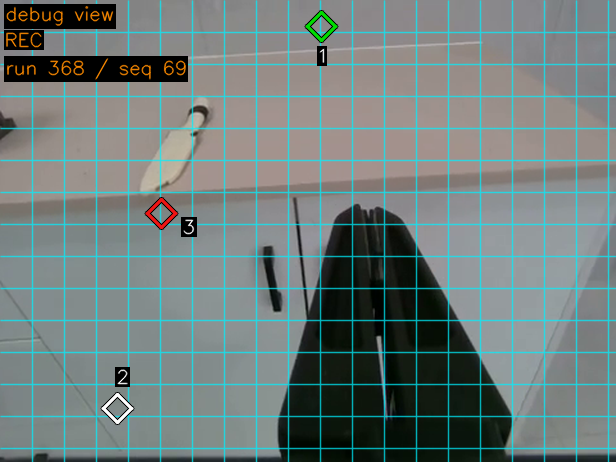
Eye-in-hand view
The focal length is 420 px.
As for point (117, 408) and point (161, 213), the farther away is point (117, 408).
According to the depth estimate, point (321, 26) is 94 cm from the camera.
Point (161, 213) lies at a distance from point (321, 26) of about 63 cm.
